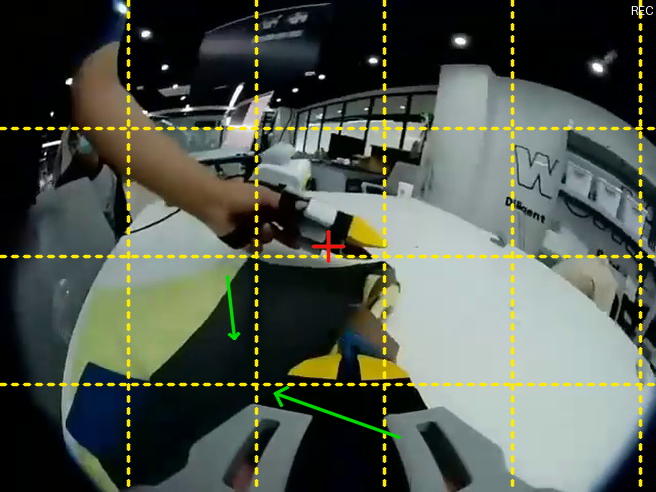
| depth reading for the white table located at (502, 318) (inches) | 10.1 |
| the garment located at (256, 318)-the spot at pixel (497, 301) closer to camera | garment located at (256, 318) |
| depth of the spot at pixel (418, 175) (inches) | 86.6 |
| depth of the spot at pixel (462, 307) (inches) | 10.7 |
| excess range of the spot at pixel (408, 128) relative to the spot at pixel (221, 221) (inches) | 121.1 |
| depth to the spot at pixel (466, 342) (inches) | 8.2 |
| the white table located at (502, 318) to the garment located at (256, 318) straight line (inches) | 13.4 |
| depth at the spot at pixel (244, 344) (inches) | 6.5 |
